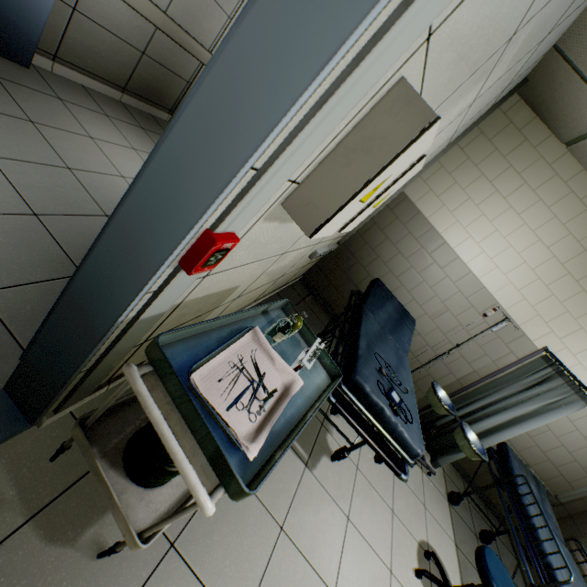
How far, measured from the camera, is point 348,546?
2066 mm

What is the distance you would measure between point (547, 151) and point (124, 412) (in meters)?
4.49

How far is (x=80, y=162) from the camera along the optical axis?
250 cm

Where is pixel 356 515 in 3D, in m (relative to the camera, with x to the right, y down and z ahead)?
(0.49, 1.74, 2.30)

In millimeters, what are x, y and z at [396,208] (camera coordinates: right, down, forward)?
(1341, -1103, 3814)

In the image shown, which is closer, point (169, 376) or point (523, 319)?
point (169, 376)

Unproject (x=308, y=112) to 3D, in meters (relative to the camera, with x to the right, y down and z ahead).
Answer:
(0.03, -0.40, 0.64)

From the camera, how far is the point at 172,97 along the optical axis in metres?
4.30

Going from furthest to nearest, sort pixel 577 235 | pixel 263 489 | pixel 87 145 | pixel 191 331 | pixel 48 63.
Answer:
pixel 577 235 > pixel 48 63 > pixel 87 145 > pixel 263 489 > pixel 191 331

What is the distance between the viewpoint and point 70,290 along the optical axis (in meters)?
0.95

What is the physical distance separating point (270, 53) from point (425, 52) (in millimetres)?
494

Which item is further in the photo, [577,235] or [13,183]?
[577,235]

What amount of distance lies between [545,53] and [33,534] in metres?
4.41

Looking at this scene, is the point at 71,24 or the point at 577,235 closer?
the point at 71,24

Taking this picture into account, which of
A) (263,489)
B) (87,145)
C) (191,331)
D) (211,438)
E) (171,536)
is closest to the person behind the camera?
(211,438)

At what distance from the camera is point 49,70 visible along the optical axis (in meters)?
3.03

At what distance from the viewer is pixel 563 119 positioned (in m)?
2.84

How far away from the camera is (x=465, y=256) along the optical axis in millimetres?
3674

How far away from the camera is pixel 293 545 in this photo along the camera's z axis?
178 cm

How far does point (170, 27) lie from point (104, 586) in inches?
193

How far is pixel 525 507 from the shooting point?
2826 mm

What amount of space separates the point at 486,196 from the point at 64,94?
15.4ft

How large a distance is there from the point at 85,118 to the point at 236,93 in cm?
335
